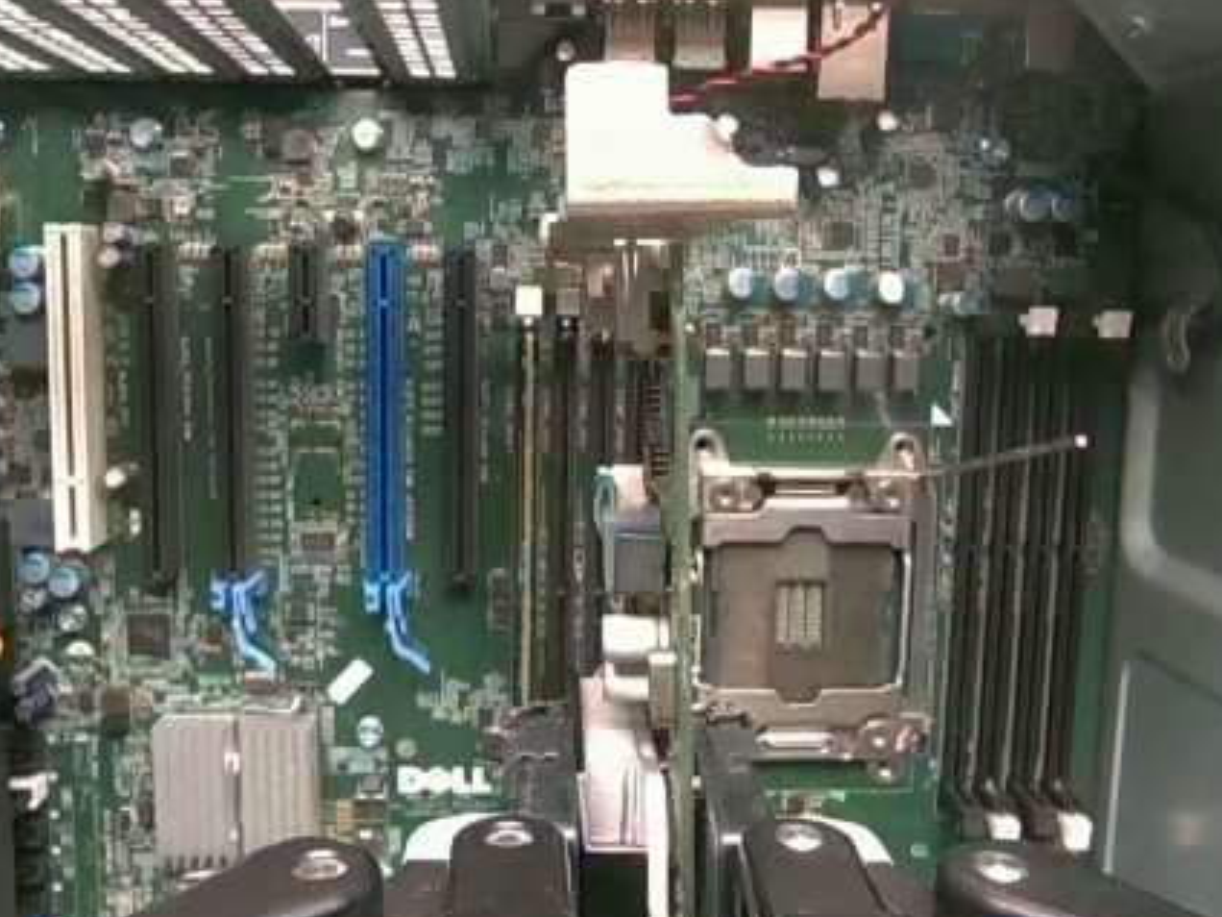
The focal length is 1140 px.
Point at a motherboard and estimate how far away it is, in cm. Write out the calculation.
Position in the image: (353, 477)
Edge pixels: (13, 522), (1113, 432)
Span in pixels = sqrt((1113 - 13)^2 + (522 - 432)^2) = 1104 px
Physical span: about 30.6 cm
Distance from the camera = focal length * physical span / span in pixels = 1140 * 30.6 / 1104 = 31.6 cm
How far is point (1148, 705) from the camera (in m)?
0.309
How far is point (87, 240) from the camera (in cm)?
29.2
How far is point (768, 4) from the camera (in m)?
0.275
